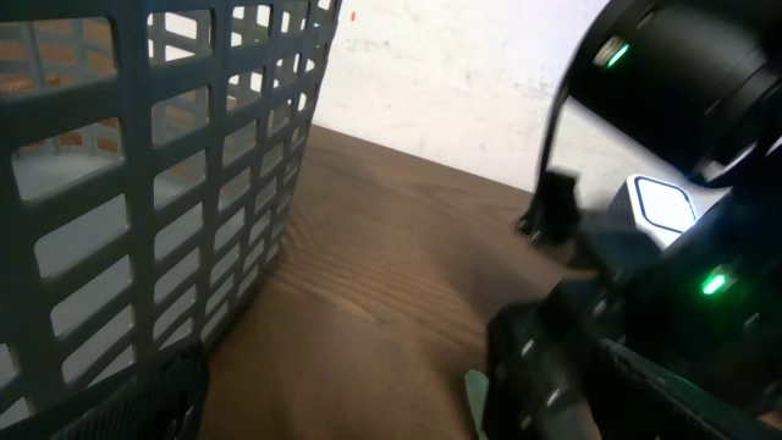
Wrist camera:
The in-plane displacement between the gripper axis and the grey basket at pixel x=159, y=97 amounts to 6 cm to the left and 6 cm up.
The approach-axis offset between the TCP and the grey basket at pixel x=159, y=97 is 4 cm.
